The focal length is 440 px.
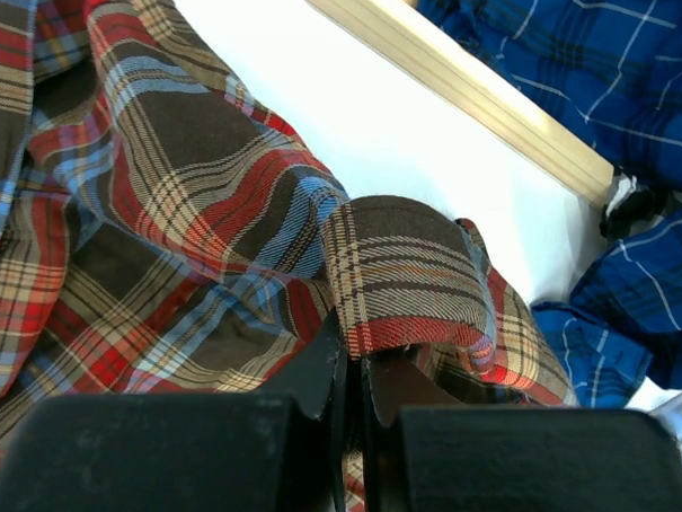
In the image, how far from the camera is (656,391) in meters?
0.542

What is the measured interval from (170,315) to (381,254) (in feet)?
0.763

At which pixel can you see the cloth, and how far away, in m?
(400, 272), 0.113 m

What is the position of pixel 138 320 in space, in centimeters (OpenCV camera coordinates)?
(-13.8, 4.4, 30.0)

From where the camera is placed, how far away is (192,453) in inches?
1.25

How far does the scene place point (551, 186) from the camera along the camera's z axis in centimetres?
46.2

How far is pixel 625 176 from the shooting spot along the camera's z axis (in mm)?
427

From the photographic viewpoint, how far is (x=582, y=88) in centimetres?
45.0

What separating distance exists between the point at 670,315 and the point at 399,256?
385 mm

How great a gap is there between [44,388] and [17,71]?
0.188 m

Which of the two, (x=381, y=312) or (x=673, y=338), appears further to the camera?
(x=673, y=338)

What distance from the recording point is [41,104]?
271 millimetres

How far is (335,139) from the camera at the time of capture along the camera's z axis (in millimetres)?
367

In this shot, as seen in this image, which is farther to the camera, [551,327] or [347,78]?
[551,327]

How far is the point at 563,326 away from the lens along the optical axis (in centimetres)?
45.4

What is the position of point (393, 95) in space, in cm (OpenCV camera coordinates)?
(4.7, -14.1, 38.7)

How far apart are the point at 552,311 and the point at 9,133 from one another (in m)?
0.468

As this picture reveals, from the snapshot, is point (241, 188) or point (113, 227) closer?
point (241, 188)
